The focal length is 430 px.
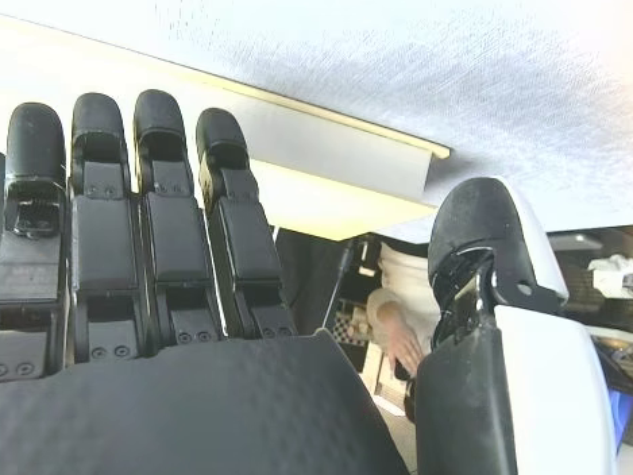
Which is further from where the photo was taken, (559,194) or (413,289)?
(413,289)

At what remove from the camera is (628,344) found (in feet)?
4.854

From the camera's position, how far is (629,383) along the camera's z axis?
1.573m

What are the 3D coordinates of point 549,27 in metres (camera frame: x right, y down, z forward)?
(0.061, -0.055, 0.121)

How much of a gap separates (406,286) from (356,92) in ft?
4.446

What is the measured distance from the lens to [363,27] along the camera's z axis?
137 millimetres

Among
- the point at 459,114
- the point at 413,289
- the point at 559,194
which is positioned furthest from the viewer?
the point at 413,289

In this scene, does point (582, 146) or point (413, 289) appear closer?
point (582, 146)

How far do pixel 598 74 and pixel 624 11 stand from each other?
2.9cm

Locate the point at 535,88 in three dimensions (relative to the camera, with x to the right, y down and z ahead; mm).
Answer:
(72, -49, 152)

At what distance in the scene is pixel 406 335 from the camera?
4.666 ft

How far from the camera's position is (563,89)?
0.489 feet

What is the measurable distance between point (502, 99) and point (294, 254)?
68.5 centimetres

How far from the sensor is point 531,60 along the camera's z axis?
138mm

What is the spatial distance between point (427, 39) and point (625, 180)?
5.28 inches

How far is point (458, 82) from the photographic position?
159 millimetres

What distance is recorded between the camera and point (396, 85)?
0.556 feet

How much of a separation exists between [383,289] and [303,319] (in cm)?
69.8

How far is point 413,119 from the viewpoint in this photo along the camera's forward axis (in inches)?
7.68

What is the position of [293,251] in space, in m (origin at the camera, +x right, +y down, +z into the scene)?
(-0.044, 0.028, 0.831)

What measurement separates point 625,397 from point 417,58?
6.075 ft

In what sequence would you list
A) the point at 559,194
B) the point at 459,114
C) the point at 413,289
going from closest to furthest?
the point at 459,114
the point at 559,194
the point at 413,289
